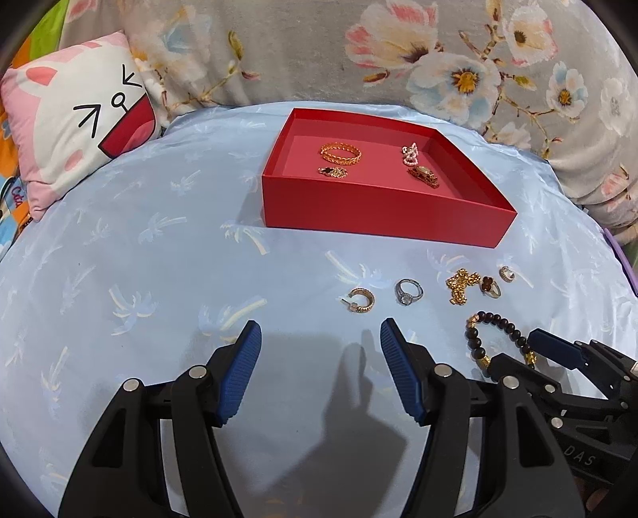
quick q: the spot at [392, 122] under 72cm from the cam?

Yep.

What's nearer the camera in this picture, the spot at [117, 173] or the spot at [154, 293]?

The spot at [154, 293] is closer.

The spot at [152, 357] closer than the spot at [473, 148]?

Yep.

I'd like to know the distance between the spot at [473, 148] and the spot at [188, 346]. [centimeters]

Roughly 52.2cm.

What is the distance between the camera and the spot at [231, 332]? [centimeters]

13.4cm, roughly.

